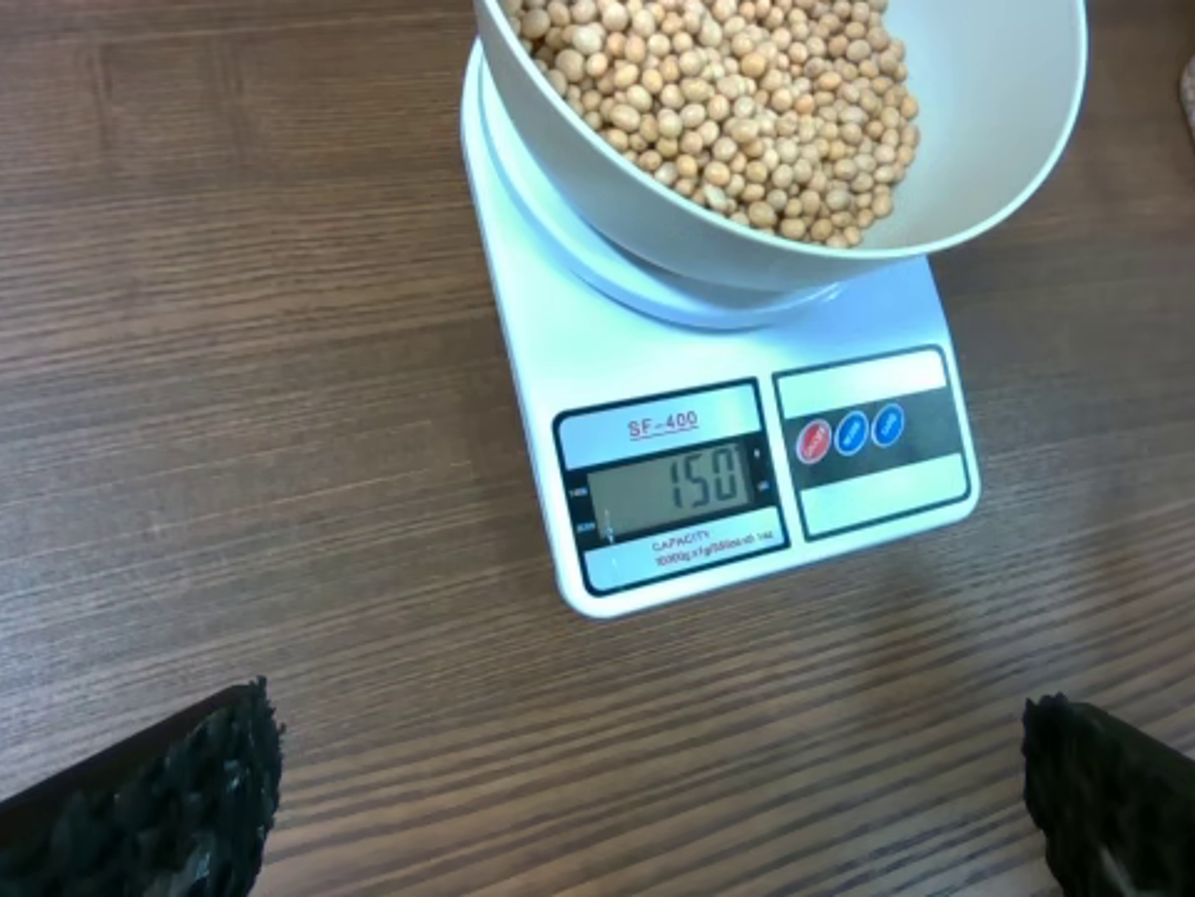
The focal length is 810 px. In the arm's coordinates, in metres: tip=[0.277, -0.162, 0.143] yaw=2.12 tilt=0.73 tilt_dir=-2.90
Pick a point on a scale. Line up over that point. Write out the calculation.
Scale: at (885, 509)
Going straight down, the gripper lands at: (526, 677)
Gap right in the picture ≈ 0.115 m
Gap up in the picture ≈ 0.055 m
Picture right, in the arm's axes = (cos(yaw), sin(yaw)) = (cos(2.12), sin(2.12)) = (-0.522, 0.853)
Picture up, in the arm's axes = (-sin(yaw), cos(yaw)) = (-0.853, -0.522)
Move = gap right · picture right + gap up · picture up = 0.115 · (-0.522, 0.853) + 0.055 · (-0.853, -0.522) = (-0.107, 0.069) m
Target = tip + move = (0.277, -0.162) + (-0.107, 0.069) = (0.170, -0.093) m
Distance to move = √((-0.107)² + 0.069²) = 0.127 m
Lined up before moving (within 0.02 m)? 0.127 ≥ 0.02, so no
